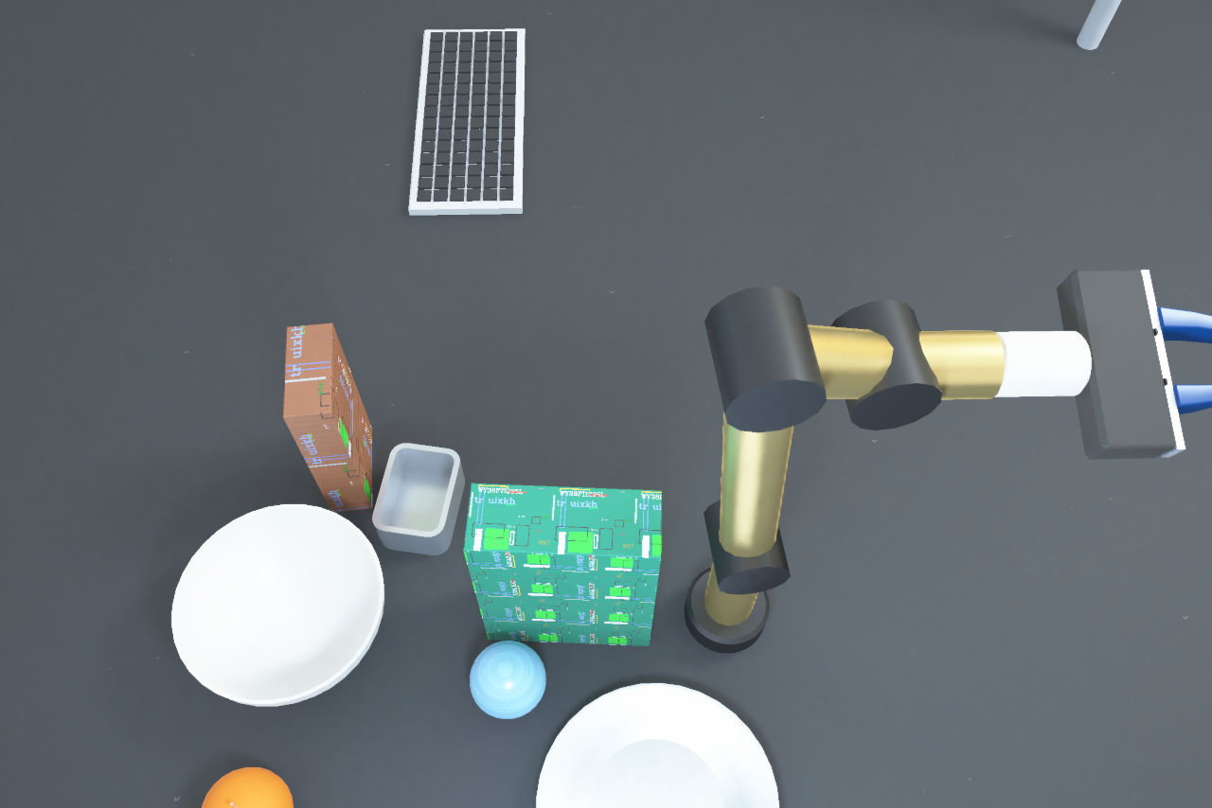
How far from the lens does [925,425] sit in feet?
3.62

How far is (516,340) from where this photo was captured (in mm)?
1152

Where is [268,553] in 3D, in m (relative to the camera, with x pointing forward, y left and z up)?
(1.000, 0.316, -0.140)

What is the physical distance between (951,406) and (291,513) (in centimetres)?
67.1

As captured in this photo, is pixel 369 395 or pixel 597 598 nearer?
pixel 597 598

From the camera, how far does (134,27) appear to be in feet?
4.58

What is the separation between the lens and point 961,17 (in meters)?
1.42

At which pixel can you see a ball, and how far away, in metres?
[507, 679], 0.900 metres

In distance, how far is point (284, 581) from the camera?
100.5 centimetres

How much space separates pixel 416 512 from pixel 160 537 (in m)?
0.25

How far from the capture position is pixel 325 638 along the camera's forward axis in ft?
3.22

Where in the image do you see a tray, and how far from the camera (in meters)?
(419,499), 1.053 meters

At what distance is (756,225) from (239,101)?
2.166 feet

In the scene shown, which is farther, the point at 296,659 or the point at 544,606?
the point at 296,659

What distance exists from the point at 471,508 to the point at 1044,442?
621 millimetres

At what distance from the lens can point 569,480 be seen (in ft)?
3.50

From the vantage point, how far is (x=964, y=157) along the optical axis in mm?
1291

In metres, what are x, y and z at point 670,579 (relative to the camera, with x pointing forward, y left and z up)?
(1.016, -0.062, -0.167)

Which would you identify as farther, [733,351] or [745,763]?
[745,763]
